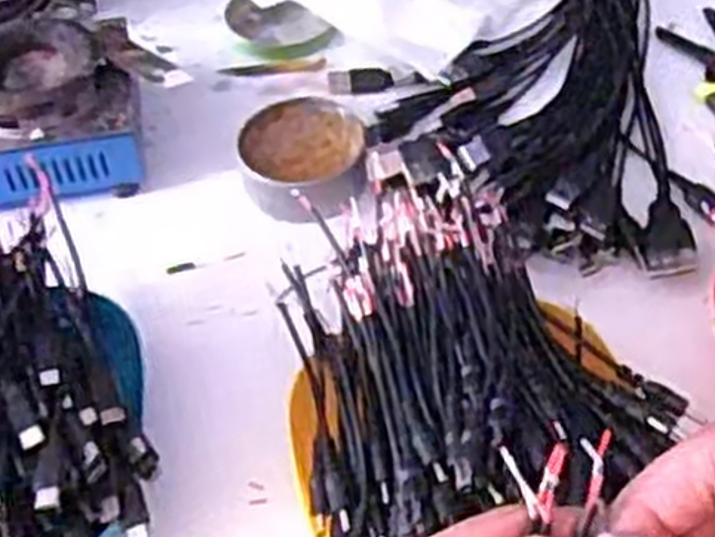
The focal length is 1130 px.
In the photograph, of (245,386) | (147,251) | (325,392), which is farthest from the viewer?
(147,251)

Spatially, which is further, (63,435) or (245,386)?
(245,386)

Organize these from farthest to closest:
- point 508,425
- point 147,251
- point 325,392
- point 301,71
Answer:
point 301,71 → point 147,251 → point 325,392 → point 508,425

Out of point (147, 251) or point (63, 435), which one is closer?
point (63, 435)

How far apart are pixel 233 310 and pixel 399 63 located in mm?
178

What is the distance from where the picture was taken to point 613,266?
52.1cm

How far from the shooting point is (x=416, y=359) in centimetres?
44.1

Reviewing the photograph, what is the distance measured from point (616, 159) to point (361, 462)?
230mm

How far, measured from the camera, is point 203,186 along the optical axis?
0.592 m

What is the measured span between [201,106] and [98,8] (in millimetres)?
100

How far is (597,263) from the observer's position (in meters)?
0.525

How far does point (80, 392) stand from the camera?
447mm

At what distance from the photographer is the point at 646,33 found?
2.093 feet

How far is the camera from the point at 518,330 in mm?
450

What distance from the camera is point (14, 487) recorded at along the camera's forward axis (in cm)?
41.6

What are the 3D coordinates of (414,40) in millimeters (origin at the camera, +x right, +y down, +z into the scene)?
(32, -126, 618)

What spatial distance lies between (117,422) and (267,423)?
0.072 metres

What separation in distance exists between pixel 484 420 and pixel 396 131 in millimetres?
227

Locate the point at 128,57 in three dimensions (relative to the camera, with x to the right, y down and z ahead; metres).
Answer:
(-0.117, -0.108, 0.580)

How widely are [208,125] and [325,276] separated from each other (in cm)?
16.5

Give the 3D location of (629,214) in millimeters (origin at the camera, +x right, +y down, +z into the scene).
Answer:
(133, -26, 545)

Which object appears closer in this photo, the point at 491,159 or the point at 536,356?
the point at 536,356

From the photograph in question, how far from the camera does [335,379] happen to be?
45.9 centimetres
